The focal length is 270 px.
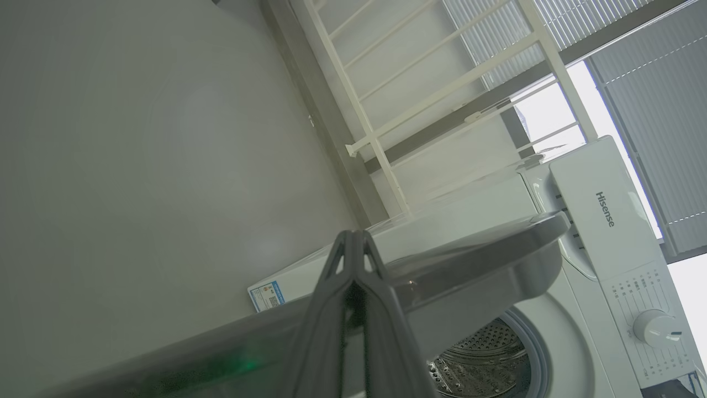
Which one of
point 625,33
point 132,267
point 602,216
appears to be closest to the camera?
point 602,216

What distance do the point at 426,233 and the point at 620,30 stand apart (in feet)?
4.464

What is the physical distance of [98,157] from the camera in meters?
0.550

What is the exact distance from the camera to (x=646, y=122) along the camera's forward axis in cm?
105.8

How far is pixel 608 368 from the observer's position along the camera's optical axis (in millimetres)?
410

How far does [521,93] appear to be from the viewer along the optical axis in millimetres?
1129

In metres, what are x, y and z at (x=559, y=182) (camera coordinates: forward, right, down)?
(0.392, 0.304, -0.014)

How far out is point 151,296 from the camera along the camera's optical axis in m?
0.555

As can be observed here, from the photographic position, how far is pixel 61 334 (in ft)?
1.348

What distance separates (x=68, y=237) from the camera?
46.5 cm

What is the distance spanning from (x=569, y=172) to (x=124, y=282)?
814 mm

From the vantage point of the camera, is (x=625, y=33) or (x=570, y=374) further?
(x=625, y=33)

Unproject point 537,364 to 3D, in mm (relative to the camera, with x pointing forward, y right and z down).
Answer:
(427, 300, 283)

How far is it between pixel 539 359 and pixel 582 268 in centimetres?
16.5

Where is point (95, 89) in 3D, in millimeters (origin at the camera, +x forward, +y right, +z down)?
(583, -589, -232)

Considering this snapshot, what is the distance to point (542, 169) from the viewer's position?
39.6 centimetres

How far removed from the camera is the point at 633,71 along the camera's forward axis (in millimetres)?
1044

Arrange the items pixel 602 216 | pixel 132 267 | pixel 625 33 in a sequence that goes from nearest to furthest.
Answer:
pixel 602 216
pixel 132 267
pixel 625 33

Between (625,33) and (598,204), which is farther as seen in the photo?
(625,33)

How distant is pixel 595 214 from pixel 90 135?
94.7 centimetres

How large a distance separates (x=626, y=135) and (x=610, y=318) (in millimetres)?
1123

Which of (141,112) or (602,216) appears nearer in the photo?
(602,216)

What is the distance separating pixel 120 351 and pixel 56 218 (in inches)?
10.61
